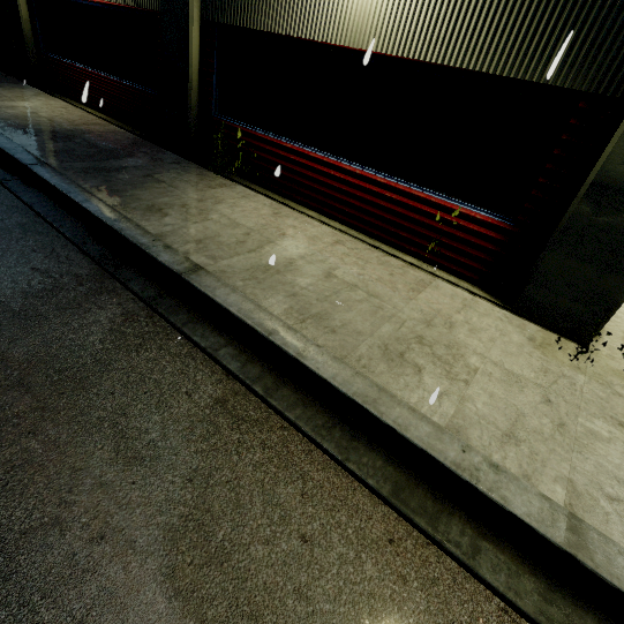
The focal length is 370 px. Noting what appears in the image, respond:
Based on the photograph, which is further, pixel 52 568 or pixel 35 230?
pixel 35 230

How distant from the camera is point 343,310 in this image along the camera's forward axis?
165 inches

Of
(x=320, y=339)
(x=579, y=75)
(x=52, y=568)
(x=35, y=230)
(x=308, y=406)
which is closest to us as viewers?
(x=52, y=568)

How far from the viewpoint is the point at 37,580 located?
1.99 m

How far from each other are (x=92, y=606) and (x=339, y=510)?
1539mm

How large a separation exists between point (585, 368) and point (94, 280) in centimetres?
560

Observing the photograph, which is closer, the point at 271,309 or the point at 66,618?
the point at 66,618

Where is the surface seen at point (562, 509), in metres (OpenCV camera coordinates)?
(1.73, 1.36, 2.74)

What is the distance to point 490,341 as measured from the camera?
4.30 meters

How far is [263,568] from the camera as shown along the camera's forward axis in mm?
2289

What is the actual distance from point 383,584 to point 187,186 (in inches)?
243

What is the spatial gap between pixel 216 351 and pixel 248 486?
132 cm

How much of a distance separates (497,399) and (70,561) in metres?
3.46

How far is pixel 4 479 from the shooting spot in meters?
2.33

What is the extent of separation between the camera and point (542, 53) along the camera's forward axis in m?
4.19

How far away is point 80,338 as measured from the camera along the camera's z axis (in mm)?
3397

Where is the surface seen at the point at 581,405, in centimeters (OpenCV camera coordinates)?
(257, 88, 374)

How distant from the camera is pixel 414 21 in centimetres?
475

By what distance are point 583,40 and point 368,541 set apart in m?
5.26

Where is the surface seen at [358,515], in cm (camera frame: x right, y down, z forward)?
(31, 142, 268)

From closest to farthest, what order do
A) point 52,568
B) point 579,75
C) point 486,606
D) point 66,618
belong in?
point 66,618 < point 52,568 < point 486,606 < point 579,75

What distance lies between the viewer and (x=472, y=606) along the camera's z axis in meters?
2.40

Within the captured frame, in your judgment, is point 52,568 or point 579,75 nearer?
point 52,568
